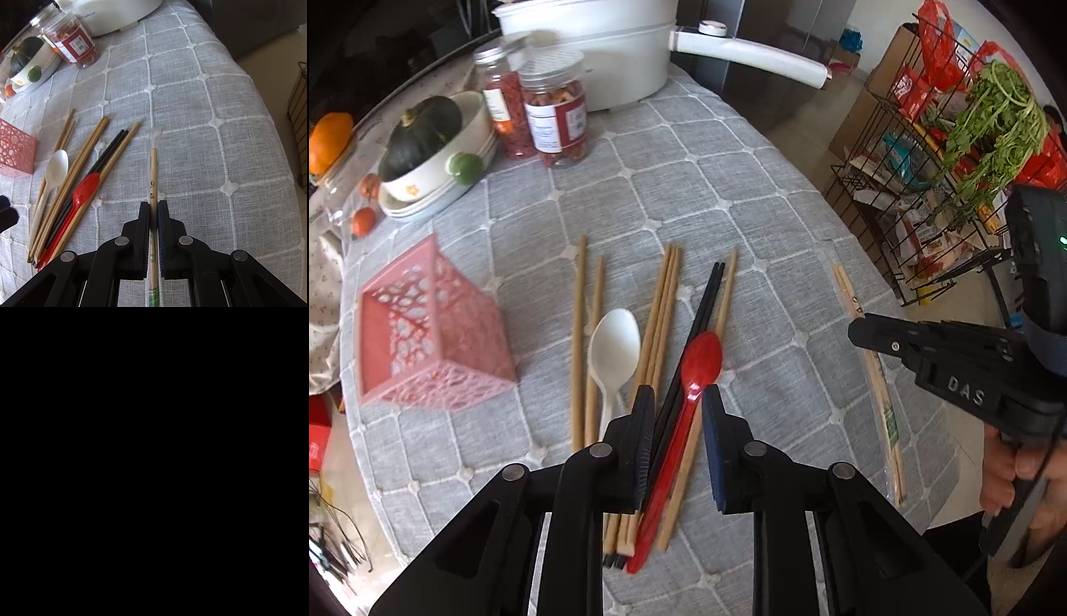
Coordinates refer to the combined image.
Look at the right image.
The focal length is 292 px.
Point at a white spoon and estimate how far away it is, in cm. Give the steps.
Location: (614, 341)
Edge pixels: (588, 373), (631, 375)
Apparent size = √((631 − 588)² + (375 − 373)²) = 43 px
Actual size ≈ 3.0 cm
Depth = focal length × actual size / apparent size = 292 × 3.0 / 43 = 20.4 cm
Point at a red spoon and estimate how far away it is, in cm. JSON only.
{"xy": [699, 362], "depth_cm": 19.4}
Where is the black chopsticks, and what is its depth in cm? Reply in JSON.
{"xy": [710, 303], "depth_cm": 22.3}
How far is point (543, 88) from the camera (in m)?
0.166
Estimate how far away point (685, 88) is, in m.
0.333
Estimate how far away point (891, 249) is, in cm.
41.3
